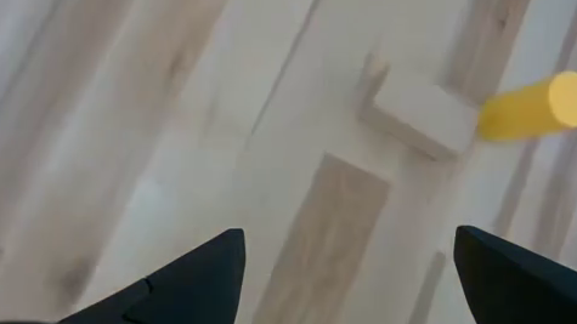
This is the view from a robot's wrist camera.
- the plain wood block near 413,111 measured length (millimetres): 60
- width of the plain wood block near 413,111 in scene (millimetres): 39
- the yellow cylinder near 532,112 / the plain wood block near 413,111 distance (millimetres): 64
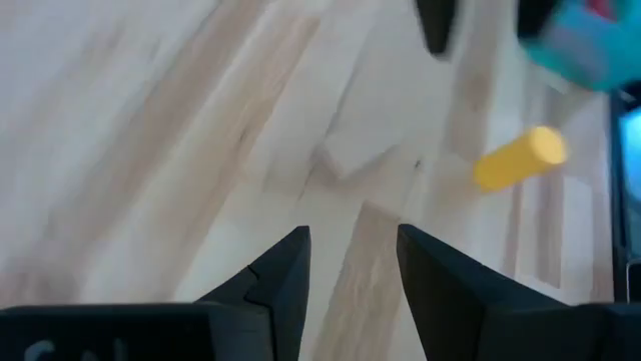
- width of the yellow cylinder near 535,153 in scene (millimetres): 27
